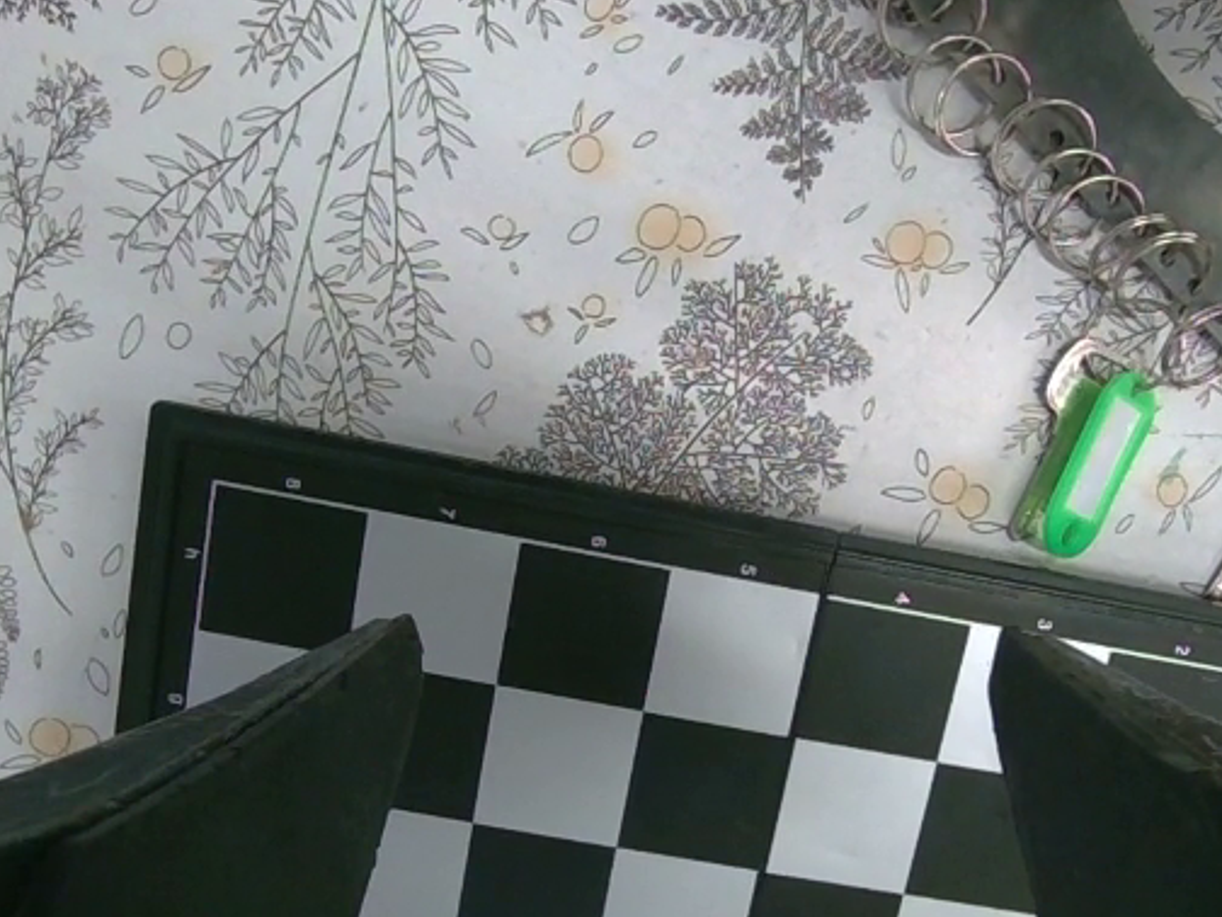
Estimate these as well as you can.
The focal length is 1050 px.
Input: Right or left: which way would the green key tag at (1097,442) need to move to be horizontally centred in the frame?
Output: left
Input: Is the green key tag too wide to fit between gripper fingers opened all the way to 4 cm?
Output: no
